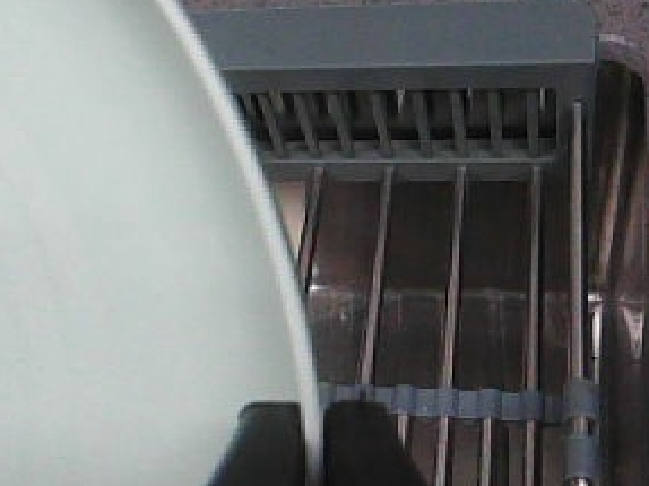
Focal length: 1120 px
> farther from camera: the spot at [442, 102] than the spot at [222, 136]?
Yes.
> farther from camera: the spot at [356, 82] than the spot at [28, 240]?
Yes.
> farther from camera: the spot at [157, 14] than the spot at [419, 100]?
No.
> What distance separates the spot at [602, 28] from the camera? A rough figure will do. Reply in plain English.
Approximately 47 centimeters.
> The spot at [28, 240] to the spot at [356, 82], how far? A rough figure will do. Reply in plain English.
It's about 35 centimeters.
